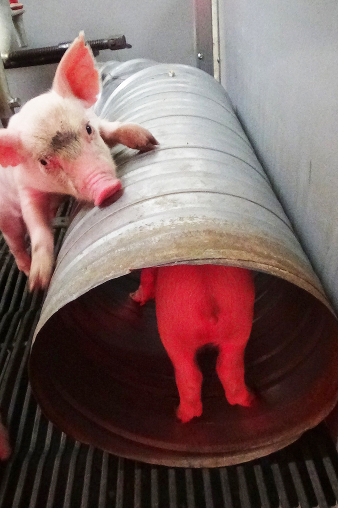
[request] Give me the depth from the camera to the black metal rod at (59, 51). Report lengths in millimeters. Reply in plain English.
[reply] Approximately 1301 mm.
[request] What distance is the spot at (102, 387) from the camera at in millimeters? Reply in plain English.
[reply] 881 mm from the camera.
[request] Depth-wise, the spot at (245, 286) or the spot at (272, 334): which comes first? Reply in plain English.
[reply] The spot at (245, 286), I think.
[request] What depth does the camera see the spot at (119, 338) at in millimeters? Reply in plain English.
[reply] Maybe 952 mm.
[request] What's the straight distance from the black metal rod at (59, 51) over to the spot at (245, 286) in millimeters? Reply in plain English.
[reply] My estimate is 761 mm.
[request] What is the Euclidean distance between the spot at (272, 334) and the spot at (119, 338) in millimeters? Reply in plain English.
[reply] Roughly 223 mm.
